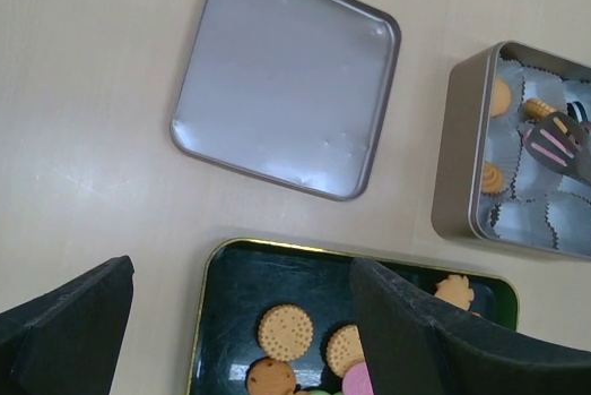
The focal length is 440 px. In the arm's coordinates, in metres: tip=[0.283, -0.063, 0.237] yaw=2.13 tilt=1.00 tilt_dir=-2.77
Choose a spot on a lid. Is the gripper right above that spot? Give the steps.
Lid: at (286, 84)
Going straight down, the gripper lands at: (179, 259)
Error right in the picture ≈ 0.093 m
Error up in the picture ≈ 0.155 m
Picture right, in the arm's axes = (cos(yaw), sin(yaw)) = (cos(2.13), sin(2.13)) = (-0.531, 0.848)
Picture up, in the arm's axes = (-sin(yaw), cos(yaw)) = (-0.848, -0.531)
Move = error right * picture right + error up * picture up = 0.093 * (-0.531, 0.848) + 0.155 * (-0.848, -0.531) = (-0.181, -0.003) m
New position = tip + move = (0.283, -0.063) + (-0.181, -0.003) = (0.102, -0.066) m
Length of the move = sqrt((-0.181)^2 + (-0.003)^2) = 0.181 m
Lined up (within 0.02 m)? 0.181 >= 0.02, so no
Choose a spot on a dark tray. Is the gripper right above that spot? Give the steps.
Dark tray: at (251, 274)
Going straight down, the gripper lands at: (179, 259)
Error right in the picture ≈ 0.061 m
Error up in the picture ≈ -0.013 m
Picture right, in the arm's axes = (cos(yaw), sin(yaw)) = (cos(2.13), sin(2.13)) = (-0.531, 0.848)
Picture up, in the arm's axes = (-sin(yaw), cos(yaw)) = (-0.848, -0.531)
Move = error right * picture right + error up * picture up = 0.061 * (-0.531, 0.848) + (-0.013) * (-0.848, -0.531) = (-0.021, 0.059) m
New position = tip + move = (0.283, -0.063) + (-0.021, 0.059) = (0.262, -0.004) m
Length of the move = sqrt((-0.021)^2 + 0.059^2) = 0.063 m
Lined up (within 0.02 m)? 0.063 >= 0.02, so no
